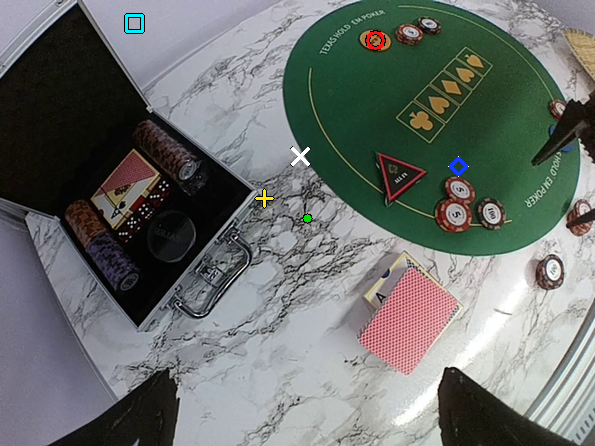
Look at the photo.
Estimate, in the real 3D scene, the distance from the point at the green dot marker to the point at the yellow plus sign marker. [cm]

5.6 centimetres

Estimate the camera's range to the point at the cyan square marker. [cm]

33.5 centimetres

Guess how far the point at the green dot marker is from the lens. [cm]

35.3 centimetres

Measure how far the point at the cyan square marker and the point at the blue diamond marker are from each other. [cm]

48.7 centimetres

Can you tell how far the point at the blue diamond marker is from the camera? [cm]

35.8 centimetres

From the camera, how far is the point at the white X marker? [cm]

37.4 centimetres

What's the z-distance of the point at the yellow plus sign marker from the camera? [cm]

36.2 centimetres

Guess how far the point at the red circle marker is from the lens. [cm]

42.0 centimetres

